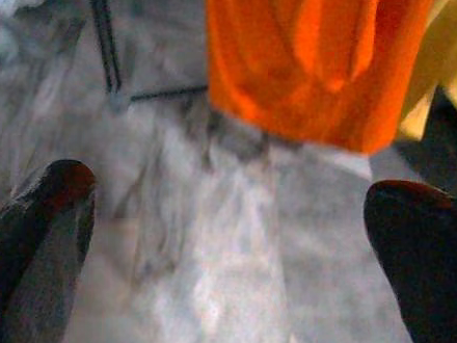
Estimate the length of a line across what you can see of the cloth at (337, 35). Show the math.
Real span ≈ 32.1 cm
Endpoints: (209, 35), (422, 35)
Span in the image = 422 − 209 = 213 px
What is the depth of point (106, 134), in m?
1.026
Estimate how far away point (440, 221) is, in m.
0.074
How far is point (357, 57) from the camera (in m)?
0.578
